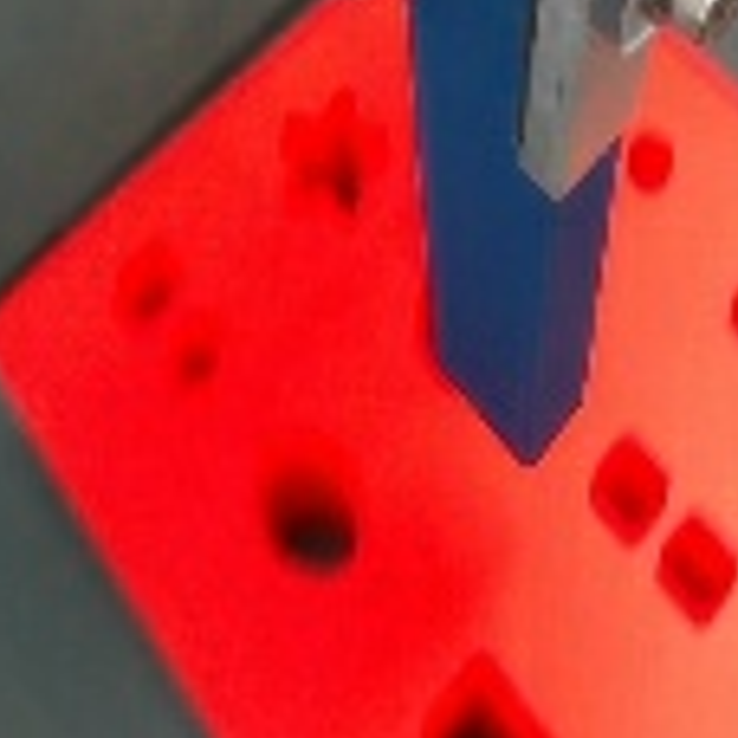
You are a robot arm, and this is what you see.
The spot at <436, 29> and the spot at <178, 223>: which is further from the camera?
the spot at <178, 223>
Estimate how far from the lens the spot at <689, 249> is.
32.2 centimetres
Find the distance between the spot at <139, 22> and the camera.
39.9 centimetres
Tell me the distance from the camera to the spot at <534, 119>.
13.2 centimetres
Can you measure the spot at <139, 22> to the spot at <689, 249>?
22.2 centimetres
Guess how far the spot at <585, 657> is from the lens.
27.9 centimetres
